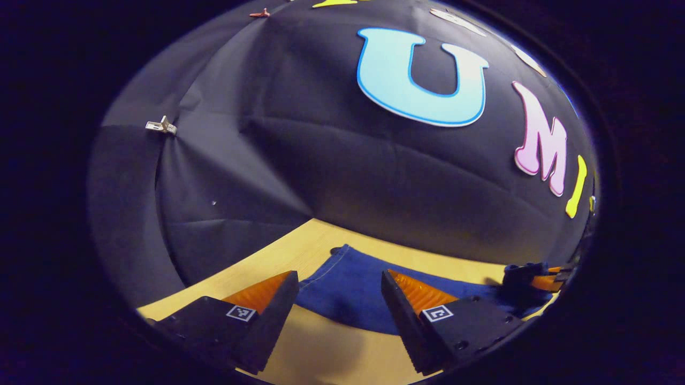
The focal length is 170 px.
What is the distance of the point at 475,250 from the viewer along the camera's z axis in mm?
362

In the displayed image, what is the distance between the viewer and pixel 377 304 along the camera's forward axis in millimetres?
219

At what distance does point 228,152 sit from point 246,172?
88mm

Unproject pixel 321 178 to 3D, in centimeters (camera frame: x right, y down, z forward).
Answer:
(-5.0, -4.9, 42.2)

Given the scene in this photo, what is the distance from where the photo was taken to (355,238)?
44.8cm

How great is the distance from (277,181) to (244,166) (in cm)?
10.6

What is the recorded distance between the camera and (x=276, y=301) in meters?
0.09

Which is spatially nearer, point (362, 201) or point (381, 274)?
point (381, 274)

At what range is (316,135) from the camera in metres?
0.36

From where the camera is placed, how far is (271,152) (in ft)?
1.35

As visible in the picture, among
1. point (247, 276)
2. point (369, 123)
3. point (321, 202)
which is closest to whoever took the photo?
point (247, 276)

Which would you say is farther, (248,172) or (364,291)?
(248,172)

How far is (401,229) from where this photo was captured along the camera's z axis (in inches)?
16.69

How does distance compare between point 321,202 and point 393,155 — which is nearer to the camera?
point 393,155

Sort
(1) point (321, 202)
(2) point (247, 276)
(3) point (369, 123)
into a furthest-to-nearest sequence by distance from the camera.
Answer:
(1) point (321, 202)
(3) point (369, 123)
(2) point (247, 276)

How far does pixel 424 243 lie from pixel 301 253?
32.4 cm

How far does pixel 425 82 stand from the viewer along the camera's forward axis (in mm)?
241

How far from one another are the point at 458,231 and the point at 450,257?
10.8 cm

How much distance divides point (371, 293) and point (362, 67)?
19.34 inches

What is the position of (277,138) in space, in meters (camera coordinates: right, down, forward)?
(-0.163, -0.163, 0.389)

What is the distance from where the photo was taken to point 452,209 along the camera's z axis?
34.2 centimetres

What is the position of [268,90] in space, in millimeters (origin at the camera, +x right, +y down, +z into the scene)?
(-183, -299, 324)

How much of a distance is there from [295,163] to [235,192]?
0.20 metres
